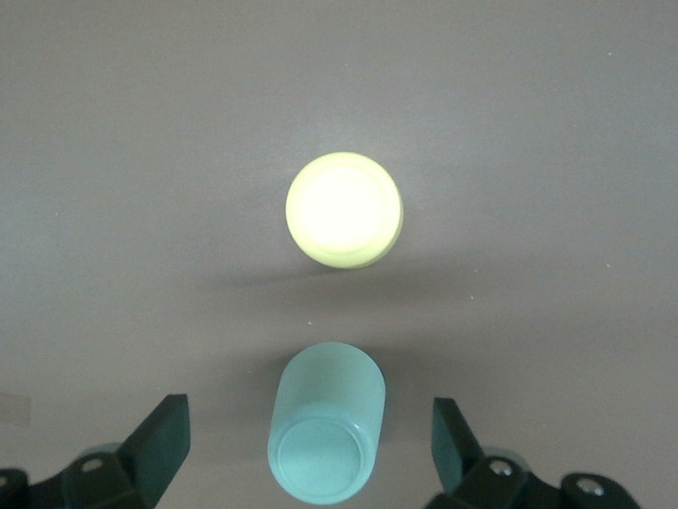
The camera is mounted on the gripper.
Query: Point <361, 94> is how far from the camera? Reply in plain English.
Result: The estimated depth of point <361, 94> from the camera is 0.277 meters.
Query: How much distance lies between point <187, 346> and point <441, 370>, point to point? Reply in plain English.
Result: As the crow flies, point <187, 346> to point <441, 370> is 0.180 meters.
Query: Is the gap between the camera and point <497, 149> smaller than 0.12 meters?
Result: no
Query: What's the z-distance of point <59, 33> from the camera? Reply in plain English.
Result: From the viewpoint of this photo, point <59, 33> is 0.284 meters away.
Query: Camera-to-point <441, 370> range? Reply in plain English.
Result: The scene depth at point <441, 370> is 0.287 meters.
Query: camera to point <187, 346> distance pls
Reply in plain English.
Result: Point <187, 346> appears at a camera distance of 0.295 meters.
Query: Please estimate how far point <361, 94> lies from point <497, 149>. Reply in plain English.
Result: Measured point to point, point <361, 94> and point <497, 149> are 0.098 meters apart.
Query: What's the depth to point <403, 87>? Reply in plain English.
Result: As far as I can tell, point <403, 87> is 0.275 meters from the camera.
